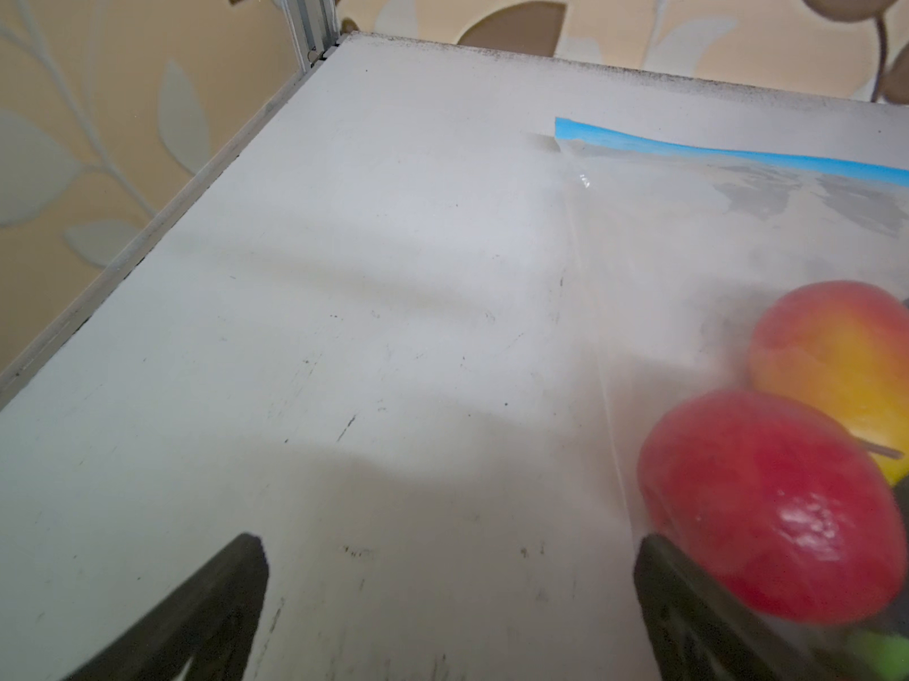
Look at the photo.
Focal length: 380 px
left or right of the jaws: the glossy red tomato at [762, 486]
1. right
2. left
1. right
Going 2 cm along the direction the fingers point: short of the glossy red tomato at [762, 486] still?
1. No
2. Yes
1. No
